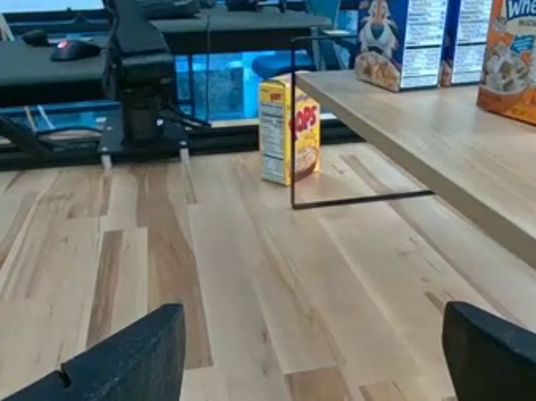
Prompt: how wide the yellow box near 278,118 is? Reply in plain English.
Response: The real-world width of the yellow box near 278,118 is close to 7.6 cm.

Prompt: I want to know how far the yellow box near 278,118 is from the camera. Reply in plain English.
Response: In camera coordinates, the yellow box near 278,118 has a depth of 60.3 cm.

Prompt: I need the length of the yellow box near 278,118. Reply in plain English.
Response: Lengthwise, the yellow box near 278,118 comes in at around 12.6 cm.

